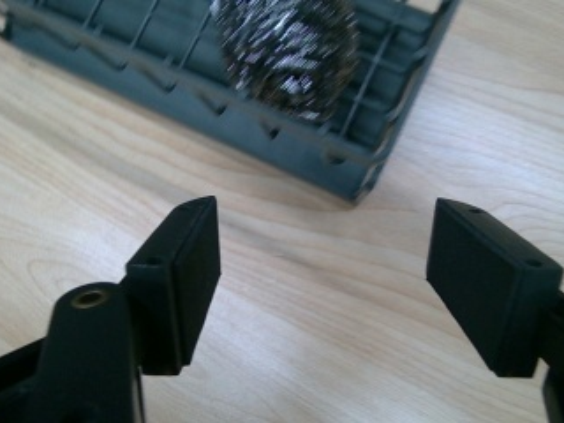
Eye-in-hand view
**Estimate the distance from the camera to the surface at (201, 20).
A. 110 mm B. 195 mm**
B

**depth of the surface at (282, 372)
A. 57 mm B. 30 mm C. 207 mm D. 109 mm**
C

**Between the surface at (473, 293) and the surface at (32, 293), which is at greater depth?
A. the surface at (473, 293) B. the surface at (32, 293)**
B

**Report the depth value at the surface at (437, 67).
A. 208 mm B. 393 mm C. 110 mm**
A

